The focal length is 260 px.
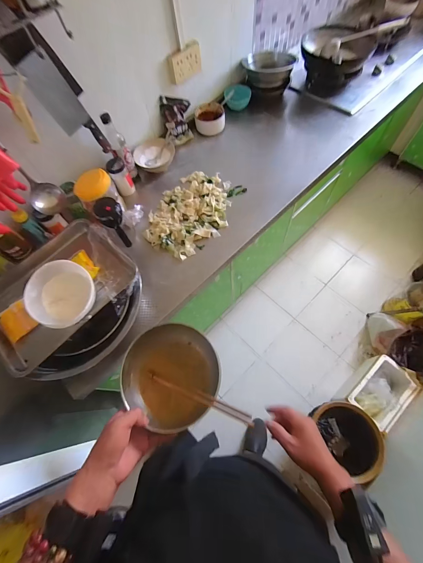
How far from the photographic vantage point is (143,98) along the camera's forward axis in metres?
0.893

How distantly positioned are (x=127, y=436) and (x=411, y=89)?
1.567m

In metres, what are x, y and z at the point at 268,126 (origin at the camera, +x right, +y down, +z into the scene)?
(0.256, -0.691, 1.144)

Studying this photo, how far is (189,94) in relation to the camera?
3.240ft

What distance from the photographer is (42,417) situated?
764mm

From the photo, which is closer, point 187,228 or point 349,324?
point 187,228

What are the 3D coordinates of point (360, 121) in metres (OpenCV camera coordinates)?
(0.613, -0.661, 1.061)

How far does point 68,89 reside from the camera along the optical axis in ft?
2.122

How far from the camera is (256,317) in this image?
1.457m

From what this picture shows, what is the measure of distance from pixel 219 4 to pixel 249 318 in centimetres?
131.5

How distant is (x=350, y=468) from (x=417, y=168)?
194.1cm

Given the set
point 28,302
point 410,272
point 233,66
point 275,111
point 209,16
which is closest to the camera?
point 28,302

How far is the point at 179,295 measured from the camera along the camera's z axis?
2.808 feet

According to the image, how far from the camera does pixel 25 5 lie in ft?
1.710

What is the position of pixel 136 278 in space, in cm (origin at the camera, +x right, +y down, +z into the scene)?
(-20.3, -0.7, 70.0)

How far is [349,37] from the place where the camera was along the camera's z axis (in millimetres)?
1079

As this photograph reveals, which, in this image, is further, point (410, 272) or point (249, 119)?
point (410, 272)

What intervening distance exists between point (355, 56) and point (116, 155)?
112.6 centimetres

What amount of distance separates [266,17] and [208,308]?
121.8cm

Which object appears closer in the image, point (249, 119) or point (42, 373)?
point (42, 373)

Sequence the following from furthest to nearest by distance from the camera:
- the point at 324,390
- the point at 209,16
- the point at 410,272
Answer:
the point at 410,272 > the point at 324,390 > the point at 209,16

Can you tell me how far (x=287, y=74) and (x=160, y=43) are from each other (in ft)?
1.849

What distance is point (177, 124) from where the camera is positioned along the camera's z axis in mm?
1017
